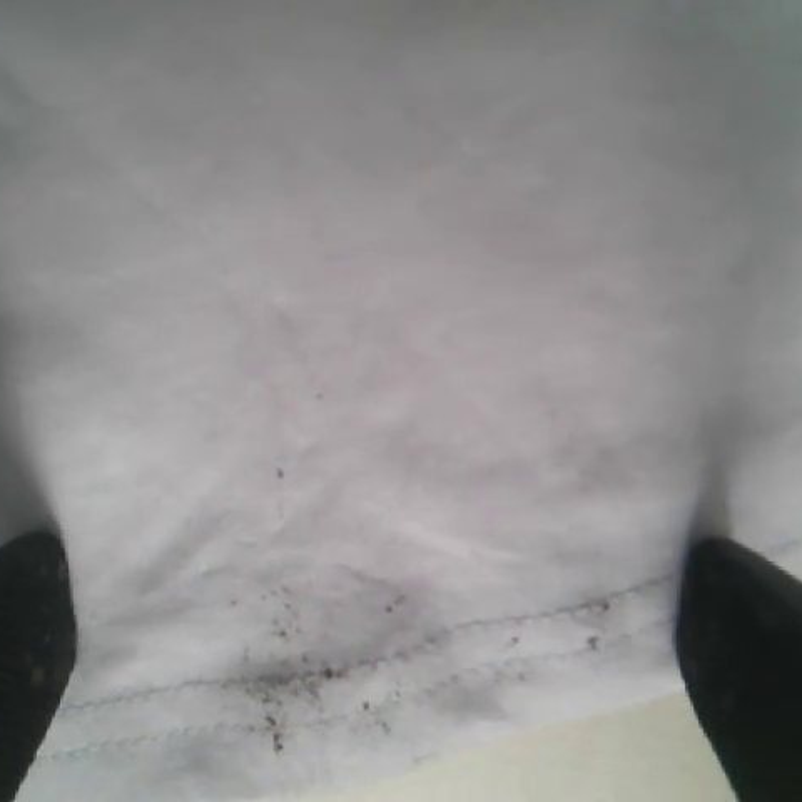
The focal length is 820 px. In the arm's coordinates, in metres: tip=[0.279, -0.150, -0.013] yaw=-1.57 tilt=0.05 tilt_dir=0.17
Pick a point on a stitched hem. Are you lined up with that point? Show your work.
Stitched hem: pixel (395, 660)
Where the gripper would land: (371, 587)
Offset right in the image ≈ 0.004 m
Offset up in the image ≈ -0.011 m
Image right, in the arm's axes = (cos(yaw), sin(yaw)) = (cos(-1.57), sin(-1.57)) = (0.001, -1.000)
Image up, in the arm's axes = (-sin(yaw), cos(yaw)) = (1.000, 0.001)
Move = offset right × image right + offset up × image up = 0.004 × (0.001, -1.000) + (-0.011) × (1.000, 0.001) = (-0.011, -0.004) m
New position = tip + move = (0.279, -0.150) + (-0.011, -0.004) = (0.268, -0.154) m
Length of the move = √((-0.011)² + (-0.004)²) = 0.012 m
Lined up (within 0.02 m)? 0.012 < 0.02, so yes
